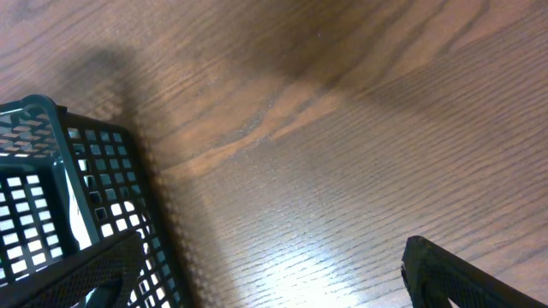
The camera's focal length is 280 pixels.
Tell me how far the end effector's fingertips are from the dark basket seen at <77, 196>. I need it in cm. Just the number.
14.8
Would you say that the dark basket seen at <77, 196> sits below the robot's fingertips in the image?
no
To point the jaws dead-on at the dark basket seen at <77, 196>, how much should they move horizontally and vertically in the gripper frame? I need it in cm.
left by 12.4, down by 2.7
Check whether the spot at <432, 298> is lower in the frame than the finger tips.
yes
